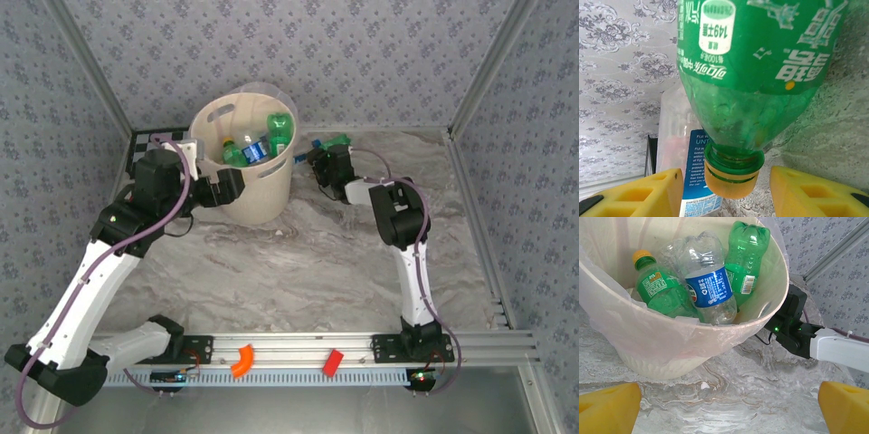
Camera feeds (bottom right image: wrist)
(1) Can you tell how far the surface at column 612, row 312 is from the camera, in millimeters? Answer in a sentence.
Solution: In camera coordinates, the surface at column 612, row 312 has a depth of 135 mm.
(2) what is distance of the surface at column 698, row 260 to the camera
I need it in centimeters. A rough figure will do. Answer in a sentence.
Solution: From the viewpoint of this photo, the surface at column 698, row 260 is 22 cm away.
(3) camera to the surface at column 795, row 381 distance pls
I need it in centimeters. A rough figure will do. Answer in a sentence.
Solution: Along the camera's viewing axis, the surface at column 795, row 381 is 55 cm out.
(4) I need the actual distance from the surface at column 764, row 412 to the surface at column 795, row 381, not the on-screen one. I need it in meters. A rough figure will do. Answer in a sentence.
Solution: The Euclidean distance from the surface at column 764, row 412 to the surface at column 795, row 381 measures 0.15 m.
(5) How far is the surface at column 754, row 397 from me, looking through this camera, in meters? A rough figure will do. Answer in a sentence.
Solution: The distance from the camera to the surface at column 754, row 397 is 0.47 m.
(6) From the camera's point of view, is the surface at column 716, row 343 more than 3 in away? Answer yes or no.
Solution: yes
